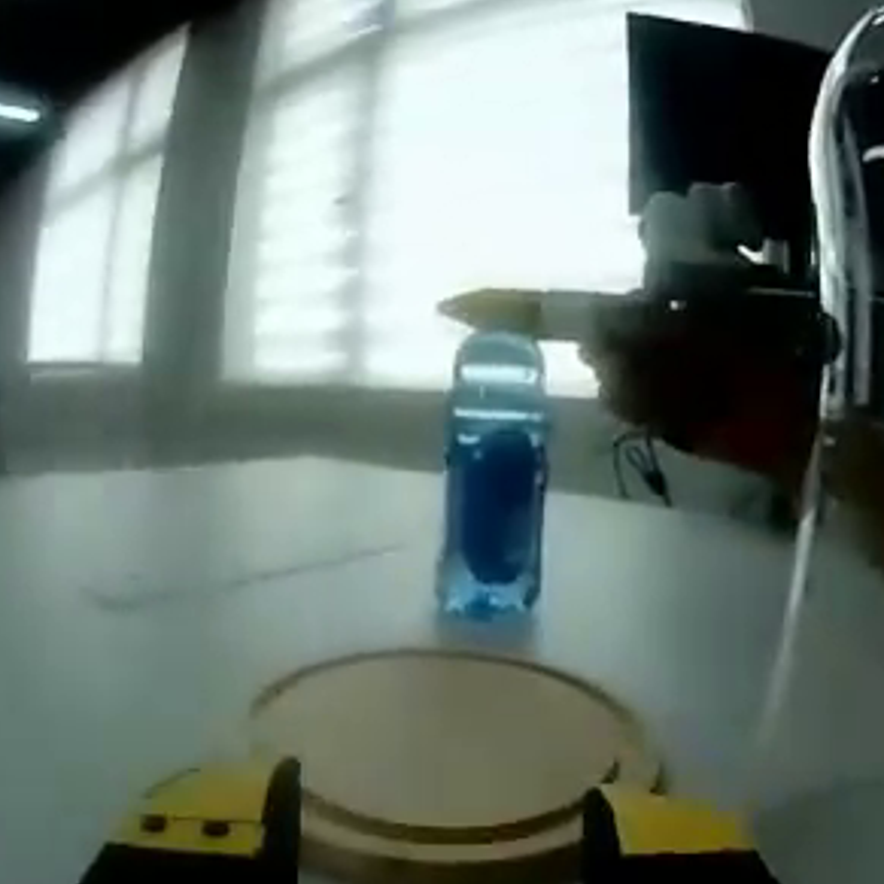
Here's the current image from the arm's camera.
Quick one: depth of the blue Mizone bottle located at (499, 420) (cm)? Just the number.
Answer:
39.4
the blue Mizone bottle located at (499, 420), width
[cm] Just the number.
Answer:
6.1
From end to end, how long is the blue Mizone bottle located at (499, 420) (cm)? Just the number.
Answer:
17.8
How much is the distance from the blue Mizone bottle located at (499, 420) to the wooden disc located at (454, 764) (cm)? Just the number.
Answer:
23.0
